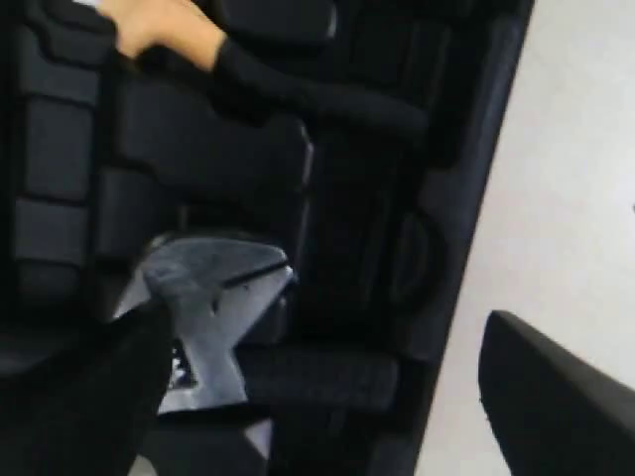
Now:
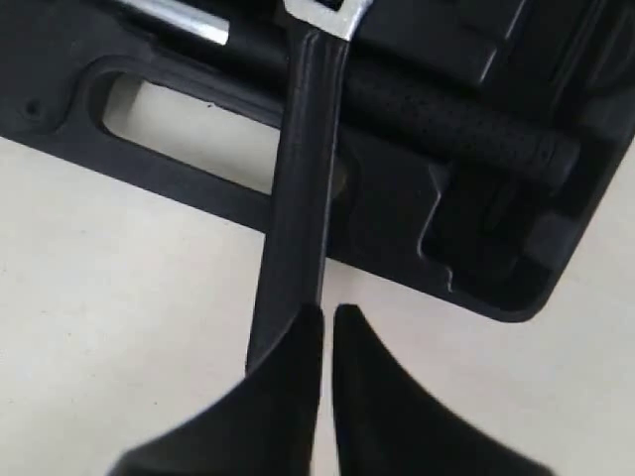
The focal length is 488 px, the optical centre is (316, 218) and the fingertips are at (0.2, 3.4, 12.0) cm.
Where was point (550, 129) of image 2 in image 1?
[364, 354]
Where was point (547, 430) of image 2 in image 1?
out of view
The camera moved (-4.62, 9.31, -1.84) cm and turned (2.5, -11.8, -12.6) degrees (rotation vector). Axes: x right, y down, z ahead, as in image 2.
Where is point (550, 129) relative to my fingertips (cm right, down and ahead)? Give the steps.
Match in image 1: (364, 354)
Lens distortion: small
Without the rotation = (364, 354) rotated by (-2.5, 11.8, 12.6) degrees = (434, 402)
Shift in y = 402 - 129 = 273 px
Pixels from centre = 402 - 218 = 184 px
Depth = (focal length · move down - pixels from centre · move ahead) / shift = (488 · 9.31 - 184 · (-1.84)) / 273 = (4543.28 - (-338.56)) / 273 = 4881.84 / 273 = 17.9 cm
Right of the camera = (x - centre x) · depth / focal length = (550 - 316) · 17.9 / 488 = 8.6 cm
Down from the camera = (y - centre y) · depth / focal length = (129 - 218) · 17.9 / 488 = -3.3 cm
From the fingertips = (right, down, depth) - fingertips = (8.6, -3.3, 17.9) - (0.2, 3.4, 12.0) = (8.4, -6.7, 5.9) cm
Between the fingers? no
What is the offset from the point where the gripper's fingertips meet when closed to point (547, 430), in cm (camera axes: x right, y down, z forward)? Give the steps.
Match in image 1: out of view, so can't triangulate
Estimated depth ≈ 23.1 cm
Right of the camera = (x - centre x) · depth / focal length = (547 - 316) · 23.1 / 488 = 10.9 cm
Down from the camera = (y - centre y) · depth / focal length = (430 - 218) · 23.1 / 488 = 10.0 cm
From the fingertips = (right, down, depth) - fingertips = (10.9, 10.0, 23.1) - (0.2, 3.4, 12.0) = (10.7, 6.6, 11.1) cm
Between the fingers? no
